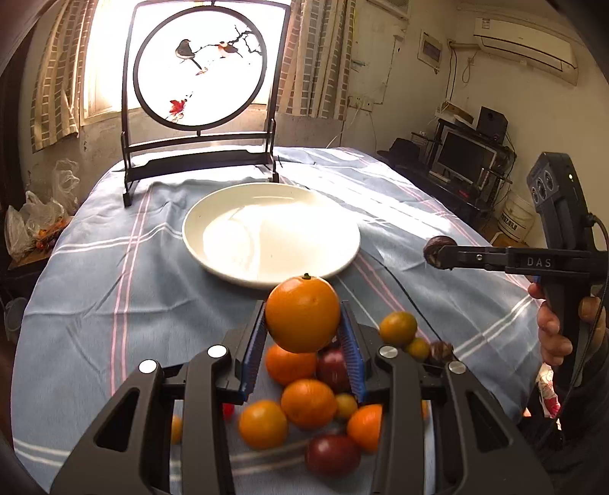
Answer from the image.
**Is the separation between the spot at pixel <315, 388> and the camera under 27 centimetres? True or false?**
True

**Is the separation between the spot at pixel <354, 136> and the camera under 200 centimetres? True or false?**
True

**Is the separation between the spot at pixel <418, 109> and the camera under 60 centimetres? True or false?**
False

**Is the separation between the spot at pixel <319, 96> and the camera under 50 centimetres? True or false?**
False

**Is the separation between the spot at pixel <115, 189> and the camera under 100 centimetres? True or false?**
True

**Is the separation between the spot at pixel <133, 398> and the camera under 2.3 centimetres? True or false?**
False

